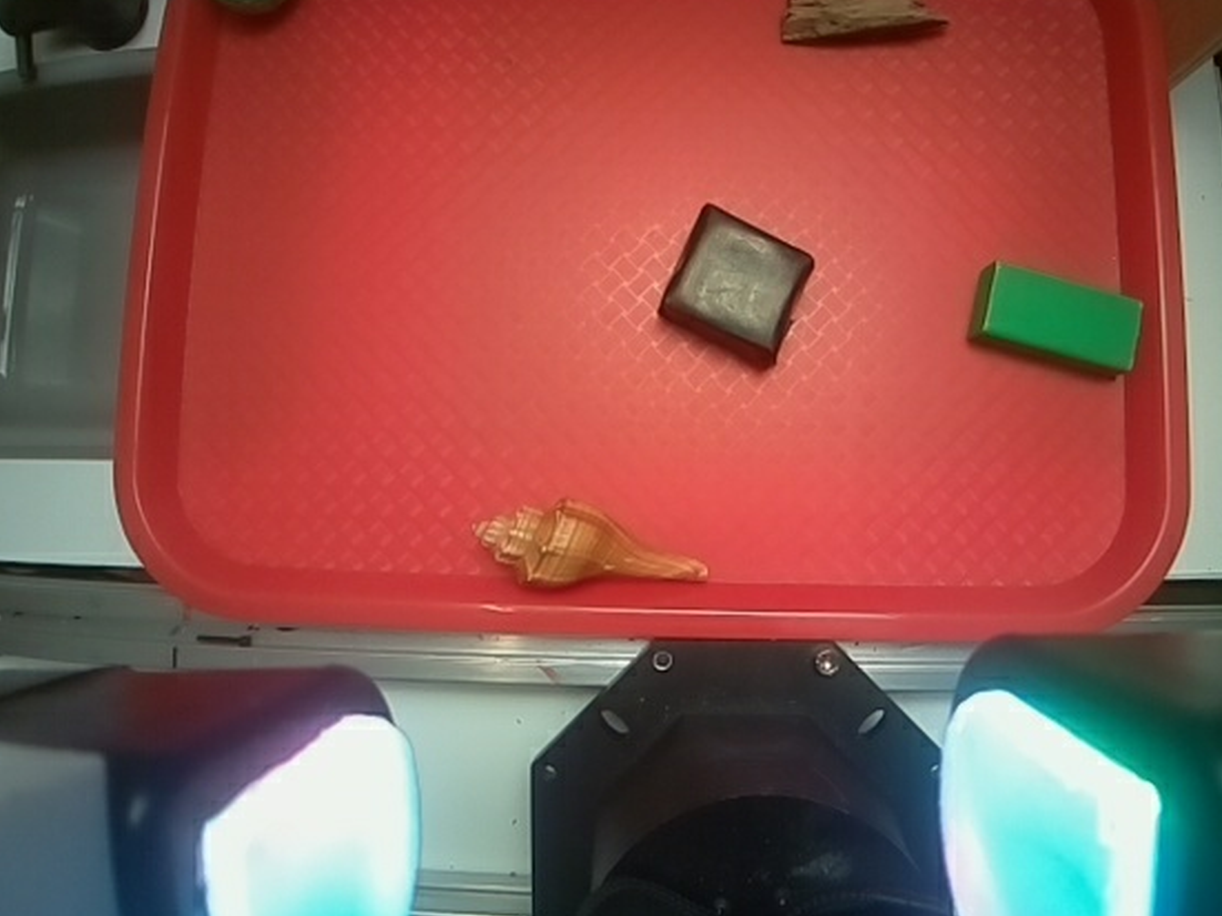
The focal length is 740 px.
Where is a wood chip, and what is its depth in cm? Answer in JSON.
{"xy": [861, 12], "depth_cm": 29.0}
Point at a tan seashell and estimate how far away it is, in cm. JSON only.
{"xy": [575, 544], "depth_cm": 26.0}
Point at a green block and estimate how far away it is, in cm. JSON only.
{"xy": [1056, 320], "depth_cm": 27.2}
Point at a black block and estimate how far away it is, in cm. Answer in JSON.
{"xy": [735, 285], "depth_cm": 27.0}
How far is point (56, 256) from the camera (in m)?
0.306
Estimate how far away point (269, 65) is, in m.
0.298
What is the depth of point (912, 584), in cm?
27.7
